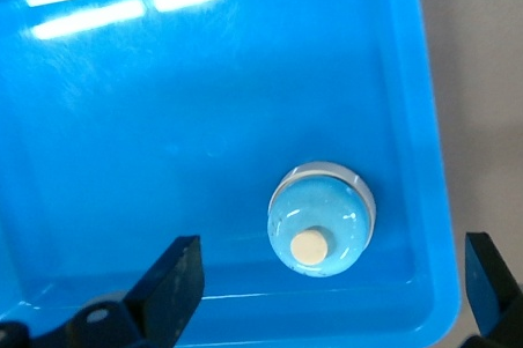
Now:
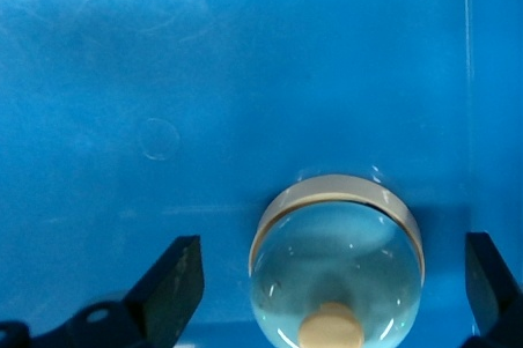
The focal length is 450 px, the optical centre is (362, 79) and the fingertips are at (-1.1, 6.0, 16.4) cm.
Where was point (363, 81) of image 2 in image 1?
[329, 102]
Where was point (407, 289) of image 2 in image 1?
[357, 227]
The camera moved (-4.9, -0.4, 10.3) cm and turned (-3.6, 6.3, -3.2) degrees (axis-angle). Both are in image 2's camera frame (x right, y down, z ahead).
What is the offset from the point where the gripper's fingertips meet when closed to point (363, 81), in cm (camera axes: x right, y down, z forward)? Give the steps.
In image 1: (329, 102)
Lens distortion: small
Corrected for the turn = (329, 102) rotated by (3.6, -6.3, 3.2) degrees = (278, 71)
Shift in x = 278 - 363 = -85 px
Pixels from centre = 278 - 362 = -84 px
Depth = (focal length × move right - pixels from centre × move ahead) / shift = (450 × (-4.9) - (-84) × 10.3) / (-85) = (-2205 - (-865.2)) / (-85) = -1339.8 / (-85) = 15.8 cm
Right of the camera = (x - centre x) × depth / focal length = (363 - 362) × 15.8 / 450 = 0.0 cm
Down from the camera = (y - centre y) × depth / focal length = (81 - 79) × 15.8 / 450 = 0.1 cm
Offset = (right, down, depth) - fingertips = (0.0, 0.1, 15.8) - (-1.1, 6.0, 16.4) = (1.1, -5.9, -0.6) cm
Between the fingers? no
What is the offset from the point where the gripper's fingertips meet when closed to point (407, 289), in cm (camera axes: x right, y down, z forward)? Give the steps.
In image 1: (357, 227)
Lens distortion: small
Corrected for the turn = (357, 227) rotated by (3.6, -6.3, 3.2) degrees = (300, 195)
Shift in x = 300 - 407 = -107 px
Pixels from centre = 300 - 362 = -62 px
Depth = (focal length × move right - pixels from centre × move ahead) / shift = (450 × (-4.9) - (-62) × 10.3) / (-107) = (-2205 - (-638.6)) / (-107) = -1566.4 / (-107) = 14.6 cm
Right of the camera = (x - centre x) × depth / focal length = (407 - 362) × 14.6 / 450 = 1.5 cm
Down from the camera = (y - centre y) × depth / focal length = (289 - 79) × 14.6 / 450 = 6.8 cm
Offset = (right, down, depth) - fingertips = (1.5, 6.8, 14.6) - (-1.1, 6.0, 16.4) = (2.6, 0.8, -1.8) cm
Between the fingers? maybe
